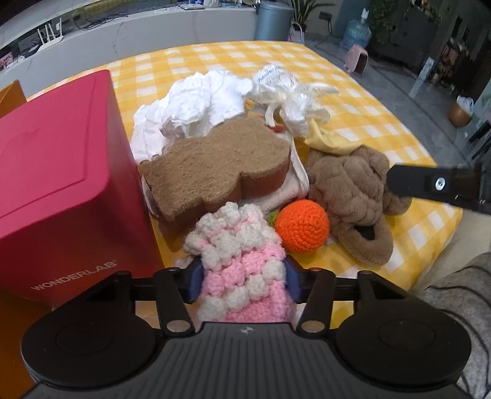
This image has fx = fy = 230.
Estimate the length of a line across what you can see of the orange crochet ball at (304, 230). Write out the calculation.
Real span ≈ 4.1 cm
Edges: (290, 202), (315, 250)
Apparent span = √((315 − 290)² + (250 − 202)²) = 54 px
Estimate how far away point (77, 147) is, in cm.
7.7
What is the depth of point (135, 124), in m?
0.240
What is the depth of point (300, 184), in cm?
18.7
